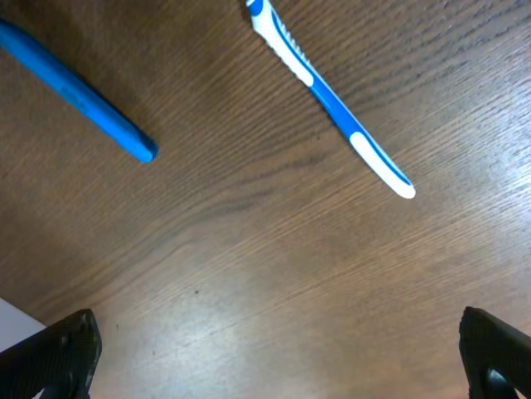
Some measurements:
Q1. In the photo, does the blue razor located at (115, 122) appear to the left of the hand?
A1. yes

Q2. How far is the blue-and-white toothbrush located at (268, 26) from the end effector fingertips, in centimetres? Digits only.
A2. 12

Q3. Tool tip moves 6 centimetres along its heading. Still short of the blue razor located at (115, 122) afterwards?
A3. yes

